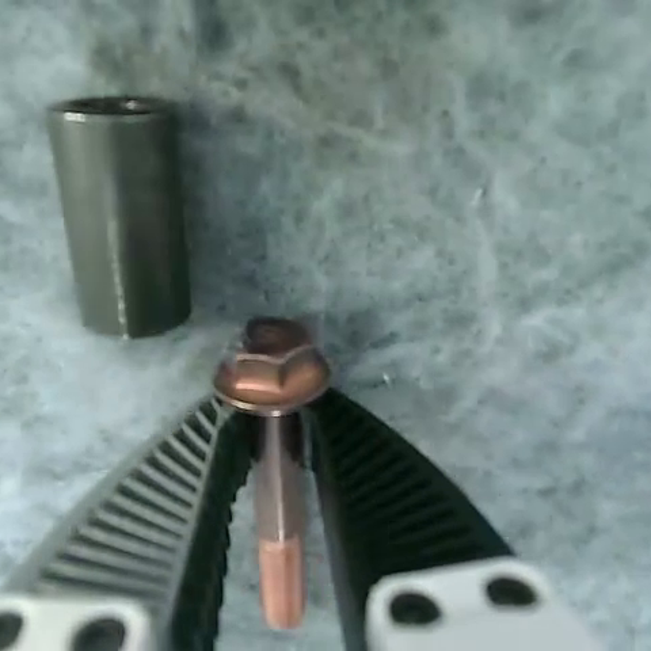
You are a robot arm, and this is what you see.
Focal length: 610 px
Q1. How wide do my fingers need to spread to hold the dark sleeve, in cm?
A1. 1.7 centimeters

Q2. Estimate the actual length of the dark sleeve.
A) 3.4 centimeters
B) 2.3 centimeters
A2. A) 3.4 centimeters

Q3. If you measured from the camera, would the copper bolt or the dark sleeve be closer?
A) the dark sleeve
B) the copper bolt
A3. A) the dark sleeve

